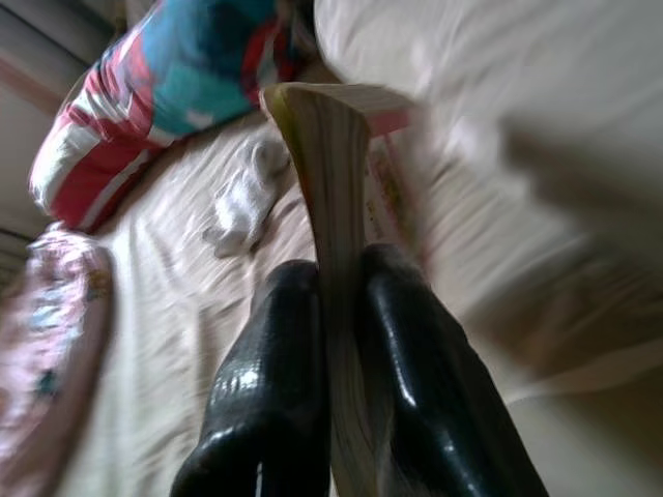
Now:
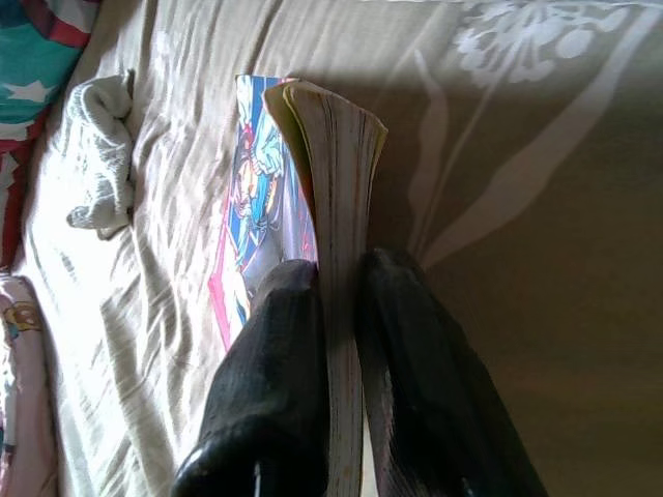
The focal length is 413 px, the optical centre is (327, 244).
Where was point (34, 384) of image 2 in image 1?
[88, 345]
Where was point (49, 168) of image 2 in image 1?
[178, 176]
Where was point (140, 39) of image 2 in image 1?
hidden
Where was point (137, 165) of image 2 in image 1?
[276, 215]
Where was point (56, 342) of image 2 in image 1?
[122, 318]
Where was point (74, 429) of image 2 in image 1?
[117, 400]
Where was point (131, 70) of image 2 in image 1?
hidden
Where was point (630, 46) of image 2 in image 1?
out of view
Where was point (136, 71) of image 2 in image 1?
hidden
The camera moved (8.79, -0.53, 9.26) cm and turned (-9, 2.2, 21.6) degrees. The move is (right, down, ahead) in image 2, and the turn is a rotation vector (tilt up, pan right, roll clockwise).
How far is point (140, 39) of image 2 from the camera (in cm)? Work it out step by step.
Match in image 1: hidden, so can't triangulate
Depth by eye: about 43.9 cm
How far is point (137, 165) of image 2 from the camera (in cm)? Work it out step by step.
Match in image 1: (276, 215)
Lens distortion: small
With the camera's turn undone = (276, 215) rotated by (9, -2.2, -21.6) degrees = (239, 174)
Shift in x = 239 - 137 = 102 px
Pixels from centre = 239 - 327 = -88 px
Depth = (focal length * move right - pixels from centre * move ahead) / shift = (413 * 8.79 - (-88) * 9.26) / 102 = (3630.27 - (-814.88)) / 102 = 4445.15 / 102 = 43.6 cm
